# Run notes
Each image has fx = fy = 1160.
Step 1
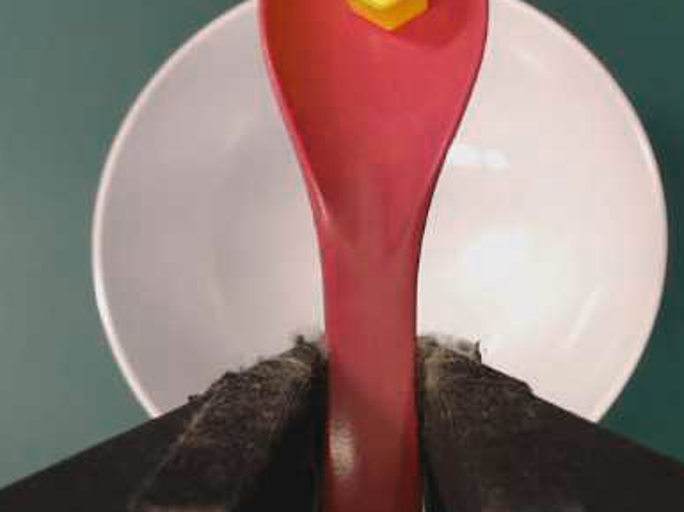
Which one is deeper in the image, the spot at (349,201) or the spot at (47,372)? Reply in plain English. The spot at (47,372) is farther.
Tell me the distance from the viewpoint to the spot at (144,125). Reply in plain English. 32.8 cm, roughly.
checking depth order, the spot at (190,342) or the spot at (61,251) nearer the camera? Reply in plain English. The spot at (190,342), by the look of it.
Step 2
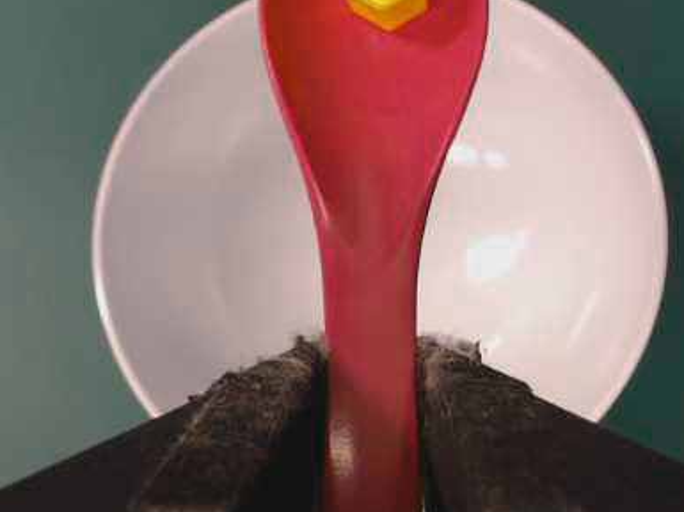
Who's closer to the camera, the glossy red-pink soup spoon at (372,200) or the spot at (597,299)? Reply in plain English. The glossy red-pink soup spoon at (372,200).
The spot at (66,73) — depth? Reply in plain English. Its depth is about 40.2 cm.
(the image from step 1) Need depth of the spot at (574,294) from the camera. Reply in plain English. Around 33.7 cm.
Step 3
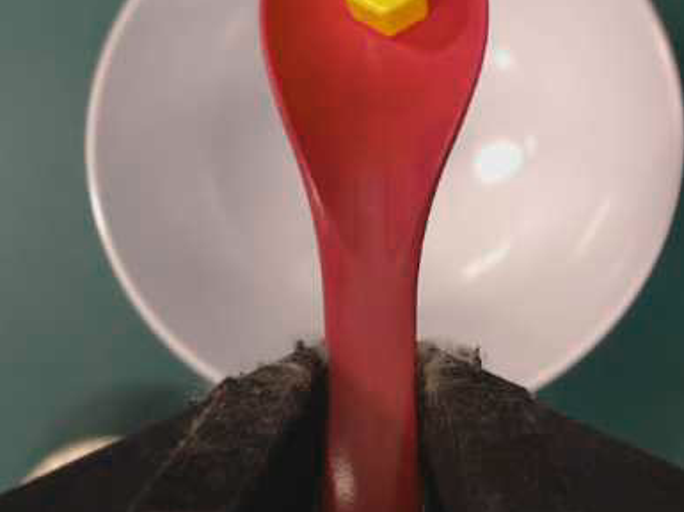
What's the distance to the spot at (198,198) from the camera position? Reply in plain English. The camera is 33.5 cm from the spot at (198,198).
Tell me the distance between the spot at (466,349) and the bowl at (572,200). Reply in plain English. Looks like 5.5 cm.
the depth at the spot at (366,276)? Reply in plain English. Roughly 15.7 cm.
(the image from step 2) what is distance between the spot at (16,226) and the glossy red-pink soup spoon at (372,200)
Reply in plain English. Estimated: 25.1 cm.
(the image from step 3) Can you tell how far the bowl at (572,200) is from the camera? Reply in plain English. 33.3 cm, roughly.
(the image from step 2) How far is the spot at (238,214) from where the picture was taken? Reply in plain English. Roughly 36.0 cm.
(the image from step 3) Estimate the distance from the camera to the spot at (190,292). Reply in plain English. The camera is 30.9 cm from the spot at (190,292).
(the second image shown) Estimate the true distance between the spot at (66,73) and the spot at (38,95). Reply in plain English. About 1.2 cm, straight-line.
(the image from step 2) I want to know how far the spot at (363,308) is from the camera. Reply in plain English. Its depth is about 15.9 cm.
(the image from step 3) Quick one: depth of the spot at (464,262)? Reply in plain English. It's about 34.5 cm away.
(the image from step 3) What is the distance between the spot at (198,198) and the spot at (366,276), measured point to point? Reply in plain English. It comes to 18.5 cm.
